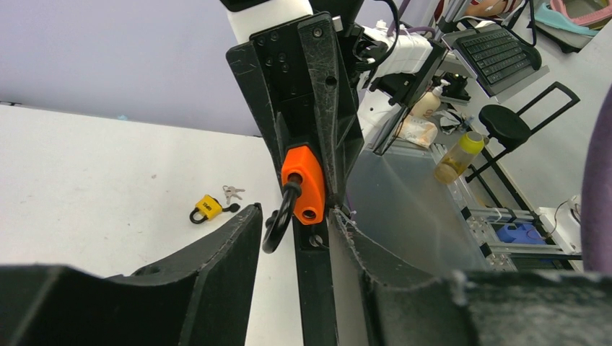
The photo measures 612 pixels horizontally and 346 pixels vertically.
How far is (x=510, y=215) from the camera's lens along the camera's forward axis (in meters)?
0.914

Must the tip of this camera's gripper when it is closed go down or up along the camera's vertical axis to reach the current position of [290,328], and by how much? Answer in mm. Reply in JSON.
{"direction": "down", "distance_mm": 258}

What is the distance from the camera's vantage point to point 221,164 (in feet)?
2.581

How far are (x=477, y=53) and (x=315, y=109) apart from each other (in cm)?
64.2

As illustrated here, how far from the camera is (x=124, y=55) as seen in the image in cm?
73.1

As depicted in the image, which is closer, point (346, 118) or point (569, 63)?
point (346, 118)

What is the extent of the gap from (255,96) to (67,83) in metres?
0.794

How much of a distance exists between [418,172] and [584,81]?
1811 millimetres

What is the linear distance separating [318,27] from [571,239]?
1024 mm

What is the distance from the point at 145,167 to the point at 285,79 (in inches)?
23.74

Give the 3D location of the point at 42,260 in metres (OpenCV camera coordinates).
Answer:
(-0.451, 0.144, 0.532)

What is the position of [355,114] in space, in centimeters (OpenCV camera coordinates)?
(3.9, -4.8, 24.1)

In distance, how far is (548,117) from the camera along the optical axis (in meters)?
1.878

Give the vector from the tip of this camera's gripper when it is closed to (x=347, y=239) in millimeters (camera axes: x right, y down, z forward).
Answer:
(19, 3, -51)

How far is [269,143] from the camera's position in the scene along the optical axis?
0.712ft

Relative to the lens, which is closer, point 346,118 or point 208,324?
point 208,324

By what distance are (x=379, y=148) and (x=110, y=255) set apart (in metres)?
0.753

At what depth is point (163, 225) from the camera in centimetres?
63.5

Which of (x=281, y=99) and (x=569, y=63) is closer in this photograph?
(x=281, y=99)

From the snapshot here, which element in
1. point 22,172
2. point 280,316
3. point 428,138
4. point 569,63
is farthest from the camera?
point 569,63

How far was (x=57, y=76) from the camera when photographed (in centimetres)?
74.8

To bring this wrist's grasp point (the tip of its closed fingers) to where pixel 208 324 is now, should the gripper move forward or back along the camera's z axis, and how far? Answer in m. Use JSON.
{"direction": "back", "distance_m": 0.078}

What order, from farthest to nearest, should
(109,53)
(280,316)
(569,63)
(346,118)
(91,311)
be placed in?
(569,63), (109,53), (280,316), (346,118), (91,311)

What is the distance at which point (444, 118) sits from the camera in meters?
2.797

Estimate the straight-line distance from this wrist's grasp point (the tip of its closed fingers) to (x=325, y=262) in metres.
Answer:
0.551

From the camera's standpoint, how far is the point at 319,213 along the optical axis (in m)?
0.187

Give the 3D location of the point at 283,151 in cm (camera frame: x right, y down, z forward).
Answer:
(-1.4, -1.8, 21.2)
